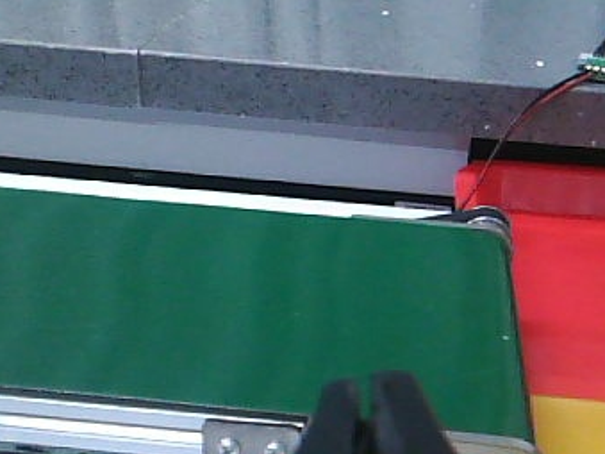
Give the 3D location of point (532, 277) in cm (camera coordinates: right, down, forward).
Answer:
(13.6, 3.0, 51.2)

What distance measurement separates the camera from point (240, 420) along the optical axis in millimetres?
296

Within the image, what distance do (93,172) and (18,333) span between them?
314 mm

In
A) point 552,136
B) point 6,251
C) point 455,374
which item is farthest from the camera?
point 552,136

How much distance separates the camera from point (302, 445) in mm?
94

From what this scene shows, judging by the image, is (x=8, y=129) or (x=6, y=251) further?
(x=8, y=129)

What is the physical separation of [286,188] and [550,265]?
0.194 metres

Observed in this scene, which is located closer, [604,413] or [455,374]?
[455,374]

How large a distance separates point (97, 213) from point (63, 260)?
45mm

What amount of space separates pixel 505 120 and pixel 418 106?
0.187 feet

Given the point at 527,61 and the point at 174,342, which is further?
the point at 527,61

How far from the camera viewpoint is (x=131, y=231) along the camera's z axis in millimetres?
409

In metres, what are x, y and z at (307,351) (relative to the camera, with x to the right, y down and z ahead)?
(0.002, 0.046, 0.328)

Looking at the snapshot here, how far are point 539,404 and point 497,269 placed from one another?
6.1 centimetres

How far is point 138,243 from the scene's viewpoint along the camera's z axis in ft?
1.308

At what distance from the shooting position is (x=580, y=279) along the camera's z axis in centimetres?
51.4

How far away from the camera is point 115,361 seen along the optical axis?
0.320 m

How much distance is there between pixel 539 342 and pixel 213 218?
0.180m

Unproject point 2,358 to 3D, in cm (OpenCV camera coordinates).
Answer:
(-10.5, 4.6, 32.1)

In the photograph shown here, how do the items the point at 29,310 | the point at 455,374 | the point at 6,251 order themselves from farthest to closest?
the point at 6,251 > the point at 29,310 > the point at 455,374

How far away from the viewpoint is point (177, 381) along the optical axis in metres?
0.311

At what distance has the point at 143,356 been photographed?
12.74 inches

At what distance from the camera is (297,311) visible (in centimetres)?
35.3
